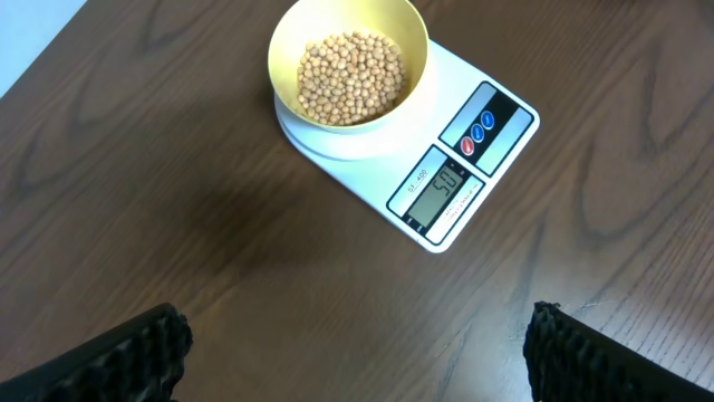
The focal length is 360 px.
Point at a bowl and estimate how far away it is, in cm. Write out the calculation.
Location: (348, 65)
Endpoints: (269, 67), (425, 67)
Apparent size = 425 - 269 = 156 px
Actual size ~ 11.7 cm
Depth = focal length * actual size / apparent size = 360 * 11.7 / 156 = 27.0 cm
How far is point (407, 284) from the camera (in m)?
0.304
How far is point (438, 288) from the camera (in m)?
0.300
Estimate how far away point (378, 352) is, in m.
0.295
